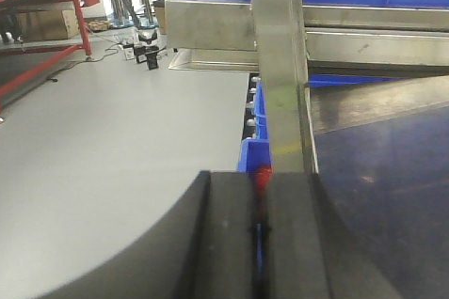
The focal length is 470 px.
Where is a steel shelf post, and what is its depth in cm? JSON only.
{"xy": [278, 32], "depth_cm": 59.2}
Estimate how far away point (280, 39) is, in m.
0.595
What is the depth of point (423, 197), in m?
0.365
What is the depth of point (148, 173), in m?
2.018
